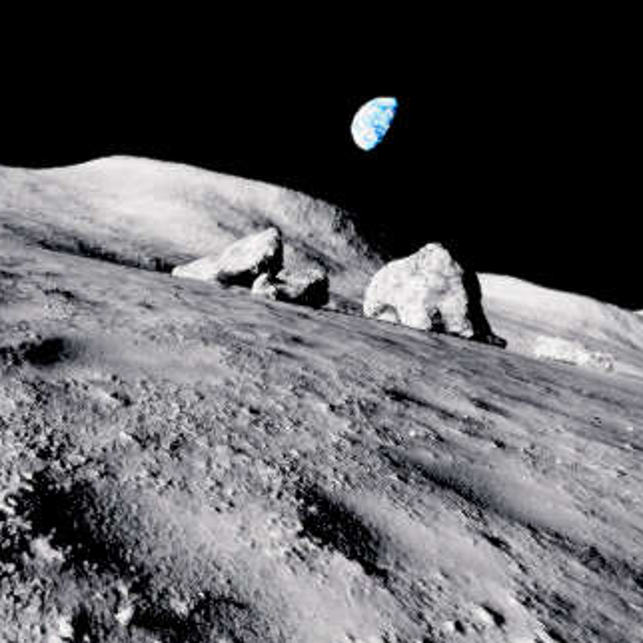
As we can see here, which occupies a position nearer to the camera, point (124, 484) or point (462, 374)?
point (124, 484)

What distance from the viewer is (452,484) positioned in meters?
3.52

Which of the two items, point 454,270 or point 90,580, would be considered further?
point 454,270

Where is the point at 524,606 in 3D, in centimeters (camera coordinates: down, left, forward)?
(97, -66, 232)

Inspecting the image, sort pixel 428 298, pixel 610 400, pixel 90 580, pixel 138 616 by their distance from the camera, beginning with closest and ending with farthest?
pixel 138 616 < pixel 90 580 < pixel 610 400 < pixel 428 298

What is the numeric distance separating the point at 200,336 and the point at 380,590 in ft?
14.4

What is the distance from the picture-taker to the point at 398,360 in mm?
8326

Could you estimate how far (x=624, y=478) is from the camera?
4.83 metres

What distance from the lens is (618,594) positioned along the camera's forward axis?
269 cm

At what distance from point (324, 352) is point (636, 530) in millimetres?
3987

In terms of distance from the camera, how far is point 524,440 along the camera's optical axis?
5.26 metres

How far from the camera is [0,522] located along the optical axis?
179cm

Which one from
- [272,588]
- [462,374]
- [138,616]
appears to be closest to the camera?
[138,616]

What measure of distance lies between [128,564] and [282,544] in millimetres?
596

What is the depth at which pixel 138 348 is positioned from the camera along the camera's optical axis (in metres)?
4.78

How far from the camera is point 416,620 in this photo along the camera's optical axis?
199cm

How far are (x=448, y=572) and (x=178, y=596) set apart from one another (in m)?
1.09

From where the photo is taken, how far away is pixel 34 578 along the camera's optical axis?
5.22ft

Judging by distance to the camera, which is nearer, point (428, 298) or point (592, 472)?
point (592, 472)

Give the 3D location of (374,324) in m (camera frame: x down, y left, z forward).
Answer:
(0.09, -1.40, 19.16)

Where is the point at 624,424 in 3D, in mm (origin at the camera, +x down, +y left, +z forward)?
(1123, -3230, 7578)

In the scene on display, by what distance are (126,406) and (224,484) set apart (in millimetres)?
911

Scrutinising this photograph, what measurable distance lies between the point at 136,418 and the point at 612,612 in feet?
6.89
